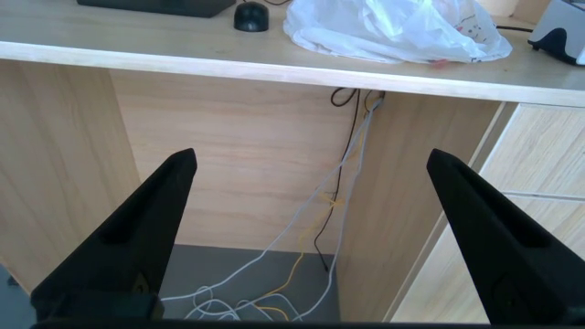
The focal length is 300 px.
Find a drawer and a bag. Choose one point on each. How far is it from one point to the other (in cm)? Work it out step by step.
Drawer: pixel (535, 164), depth ≈ 38.5 cm
Bag: pixel (388, 31), depth ≈ 29.3 cm
Gap in the image plane ≈ 25.8 cm
Depth gap = 38.5 − 29.3 = 9.2 cm
Straight-line distance = √(gap in the image plane² + depth gap²) = √(25.8² + 9.2²) = 27.4 cm
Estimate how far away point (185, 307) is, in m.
1.04
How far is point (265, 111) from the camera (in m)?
0.84
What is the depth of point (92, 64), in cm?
31.9
